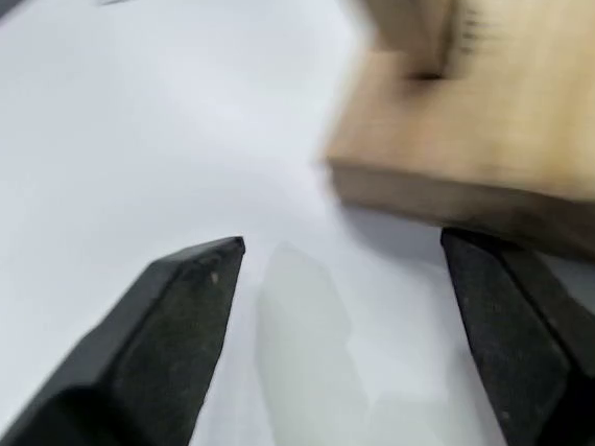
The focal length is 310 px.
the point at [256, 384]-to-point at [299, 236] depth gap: 21 mm
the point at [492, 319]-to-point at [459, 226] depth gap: 29 mm
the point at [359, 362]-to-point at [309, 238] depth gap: 24 mm
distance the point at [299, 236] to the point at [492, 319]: 69 mm
